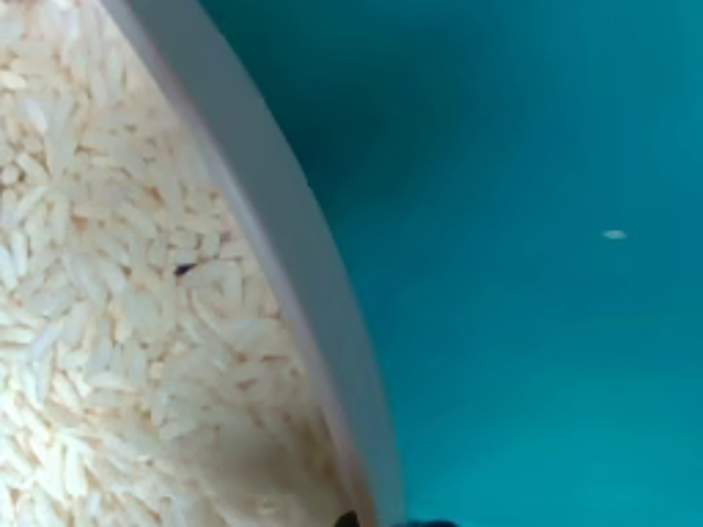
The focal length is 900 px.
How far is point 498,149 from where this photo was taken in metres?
0.215

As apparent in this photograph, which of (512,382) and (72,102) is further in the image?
(512,382)

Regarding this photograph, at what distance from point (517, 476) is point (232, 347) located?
144mm

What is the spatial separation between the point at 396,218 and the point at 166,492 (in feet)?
0.391

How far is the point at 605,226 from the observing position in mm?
211

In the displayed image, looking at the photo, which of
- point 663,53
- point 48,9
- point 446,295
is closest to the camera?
point 48,9

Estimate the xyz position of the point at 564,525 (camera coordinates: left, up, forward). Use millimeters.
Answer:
(-57, -70, 235)

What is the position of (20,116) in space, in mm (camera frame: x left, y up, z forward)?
(43, 19, 119)

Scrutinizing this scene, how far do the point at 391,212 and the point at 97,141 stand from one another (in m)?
0.121

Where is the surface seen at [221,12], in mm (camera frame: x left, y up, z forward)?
(33, 64, 229)

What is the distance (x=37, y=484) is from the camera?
134 millimetres

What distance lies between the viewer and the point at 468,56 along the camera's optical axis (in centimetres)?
21.1

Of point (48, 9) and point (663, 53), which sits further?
point (663, 53)

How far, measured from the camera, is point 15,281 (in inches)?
5.04

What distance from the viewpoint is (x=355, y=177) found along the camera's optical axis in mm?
228

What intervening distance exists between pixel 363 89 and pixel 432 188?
0.098 feet

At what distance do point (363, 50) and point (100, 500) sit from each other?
13.1 cm

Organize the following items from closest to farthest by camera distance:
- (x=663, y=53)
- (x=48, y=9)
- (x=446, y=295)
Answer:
(x=48, y=9) < (x=663, y=53) < (x=446, y=295)

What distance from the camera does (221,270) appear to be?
11.0 centimetres

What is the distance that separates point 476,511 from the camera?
0.794 ft

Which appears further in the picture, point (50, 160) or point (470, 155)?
point (470, 155)

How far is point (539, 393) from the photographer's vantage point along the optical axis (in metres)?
0.227
